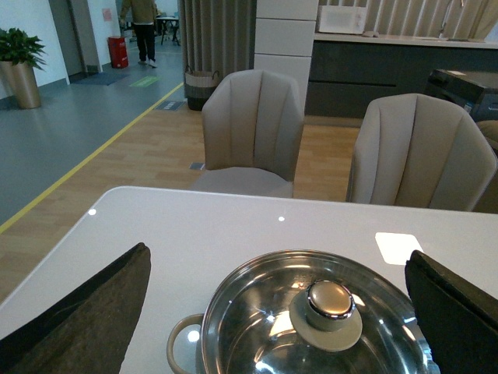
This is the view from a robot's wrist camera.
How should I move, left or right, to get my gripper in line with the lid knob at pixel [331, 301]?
right

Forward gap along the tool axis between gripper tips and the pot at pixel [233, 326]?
16 centimeters

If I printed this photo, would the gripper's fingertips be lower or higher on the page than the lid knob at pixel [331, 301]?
higher

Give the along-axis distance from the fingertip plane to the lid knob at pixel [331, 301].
12 centimeters

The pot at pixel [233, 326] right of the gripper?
nope

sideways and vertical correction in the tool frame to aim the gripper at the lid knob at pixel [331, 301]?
right 7 centimeters; down 16 centimeters

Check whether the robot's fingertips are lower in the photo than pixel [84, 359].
nope

